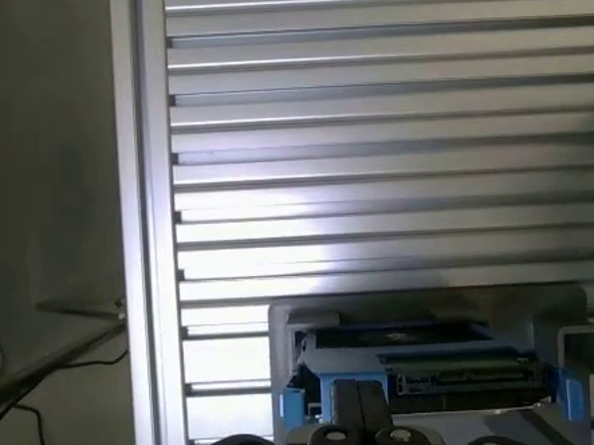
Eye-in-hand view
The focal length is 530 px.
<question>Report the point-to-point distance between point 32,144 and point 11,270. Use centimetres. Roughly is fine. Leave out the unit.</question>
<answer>29</answer>
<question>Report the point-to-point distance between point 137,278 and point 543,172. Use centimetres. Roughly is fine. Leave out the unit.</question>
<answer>29</answer>
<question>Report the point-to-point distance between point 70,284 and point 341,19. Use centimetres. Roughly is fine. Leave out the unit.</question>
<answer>105</answer>
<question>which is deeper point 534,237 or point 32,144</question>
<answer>point 32,144</answer>
